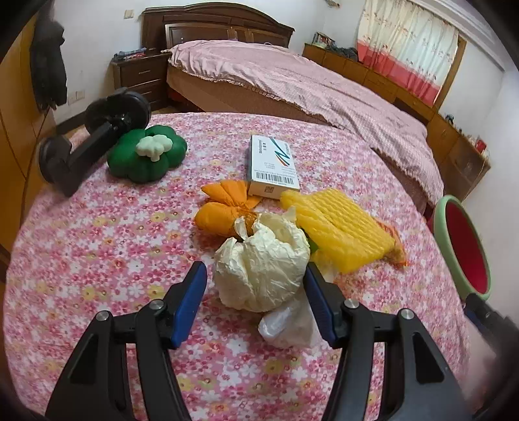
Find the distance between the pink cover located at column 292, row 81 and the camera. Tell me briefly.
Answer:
The pink cover located at column 292, row 81 is at a depth of 83.9 cm.
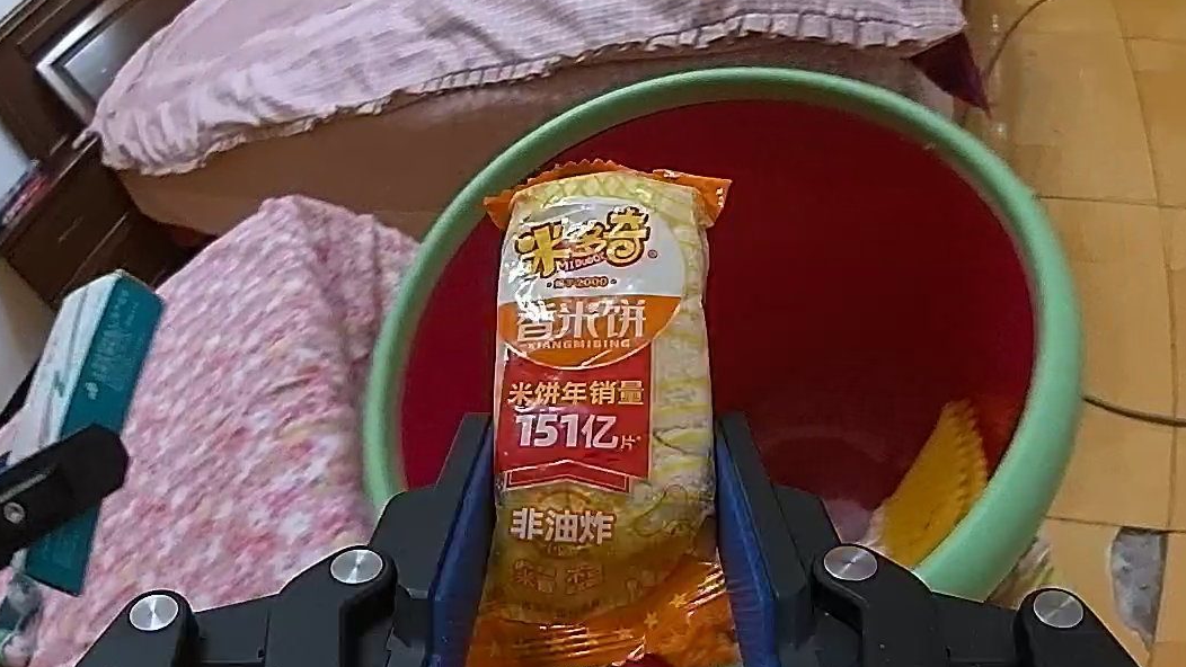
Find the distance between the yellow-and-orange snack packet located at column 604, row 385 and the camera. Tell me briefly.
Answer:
The yellow-and-orange snack packet located at column 604, row 385 is at a depth of 11.0 cm.
